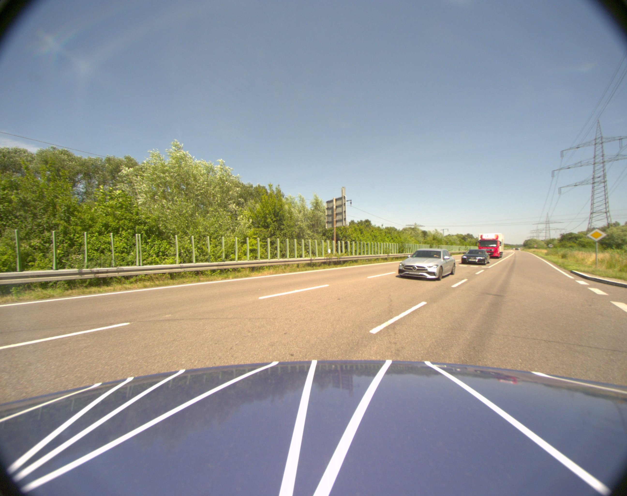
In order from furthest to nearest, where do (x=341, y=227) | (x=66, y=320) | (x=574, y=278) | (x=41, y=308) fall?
(x=341, y=227) > (x=574, y=278) > (x=41, y=308) > (x=66, y=320)

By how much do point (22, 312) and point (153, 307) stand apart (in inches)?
115

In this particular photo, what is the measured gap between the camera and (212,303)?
249 inches

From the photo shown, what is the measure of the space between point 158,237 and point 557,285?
18.7 metres

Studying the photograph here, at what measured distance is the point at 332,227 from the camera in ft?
68.8

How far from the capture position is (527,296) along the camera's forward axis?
7.63 metres

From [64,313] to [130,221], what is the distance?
5.81m

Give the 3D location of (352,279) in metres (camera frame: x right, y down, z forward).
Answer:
(1.86, 1.44, 10.86)

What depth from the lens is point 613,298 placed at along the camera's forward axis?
7.56 m

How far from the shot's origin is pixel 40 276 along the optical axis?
651 cm

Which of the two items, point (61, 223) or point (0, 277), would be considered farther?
point (61, 223)

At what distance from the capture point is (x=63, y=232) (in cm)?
834

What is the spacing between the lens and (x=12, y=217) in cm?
777

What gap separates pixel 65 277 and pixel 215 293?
435 cm

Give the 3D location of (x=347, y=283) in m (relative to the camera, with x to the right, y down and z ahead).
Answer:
(1.44, 1.44, 9.58)

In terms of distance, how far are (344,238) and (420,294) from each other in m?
14.7

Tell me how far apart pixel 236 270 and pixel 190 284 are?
3.88 meters

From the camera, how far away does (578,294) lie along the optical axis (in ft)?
26.2

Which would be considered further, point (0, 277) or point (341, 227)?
point (341, 227)

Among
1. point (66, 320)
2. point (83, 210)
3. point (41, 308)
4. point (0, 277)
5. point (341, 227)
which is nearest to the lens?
point (66, 320)

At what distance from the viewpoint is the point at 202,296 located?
281 inches

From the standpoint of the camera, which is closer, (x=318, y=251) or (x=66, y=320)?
(x=66, y=320)

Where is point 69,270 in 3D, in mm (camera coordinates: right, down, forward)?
(-7682, 633, 6898)
